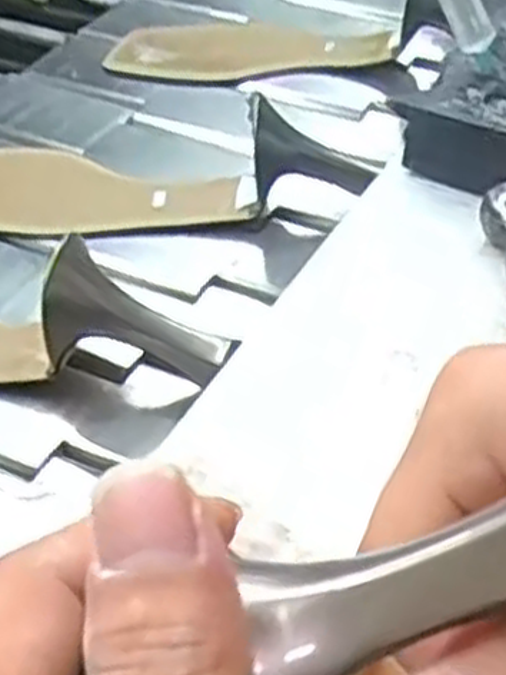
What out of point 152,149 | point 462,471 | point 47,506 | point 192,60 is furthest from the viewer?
point 192,60

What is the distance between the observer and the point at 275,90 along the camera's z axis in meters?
0.660

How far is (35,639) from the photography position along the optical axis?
0.538 feet

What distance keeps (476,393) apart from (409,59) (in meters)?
0.552

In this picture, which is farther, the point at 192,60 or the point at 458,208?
the point at 192,60

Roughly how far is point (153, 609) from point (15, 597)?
0.112 feet

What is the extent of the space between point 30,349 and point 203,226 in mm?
128

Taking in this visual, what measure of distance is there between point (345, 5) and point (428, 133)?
0.333 m

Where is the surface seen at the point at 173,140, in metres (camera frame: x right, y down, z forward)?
(-0.045, -0.115, 0.626)

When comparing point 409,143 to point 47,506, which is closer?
point 47,506

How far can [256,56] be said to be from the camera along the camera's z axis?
0.684m

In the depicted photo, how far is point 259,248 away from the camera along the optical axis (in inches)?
21.58

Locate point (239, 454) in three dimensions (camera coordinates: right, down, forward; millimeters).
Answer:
(-6, 51, 435)

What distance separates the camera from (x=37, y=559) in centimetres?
17.4

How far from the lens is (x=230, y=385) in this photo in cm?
47.1

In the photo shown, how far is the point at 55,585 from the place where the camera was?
0.563ft

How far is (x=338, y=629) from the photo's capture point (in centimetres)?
15.9

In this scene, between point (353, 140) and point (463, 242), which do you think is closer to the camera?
point (463, 242)

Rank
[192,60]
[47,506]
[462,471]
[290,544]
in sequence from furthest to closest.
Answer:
1. [192,60]
2. [47,506]
3. [290,544]
4. [462,471]

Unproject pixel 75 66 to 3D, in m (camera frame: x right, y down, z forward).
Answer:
(-0.112, -0.172, 0.694)

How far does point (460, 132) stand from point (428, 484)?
0.282 metres

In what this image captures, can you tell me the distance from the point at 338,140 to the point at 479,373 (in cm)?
45.8

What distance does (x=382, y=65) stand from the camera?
2.189ft
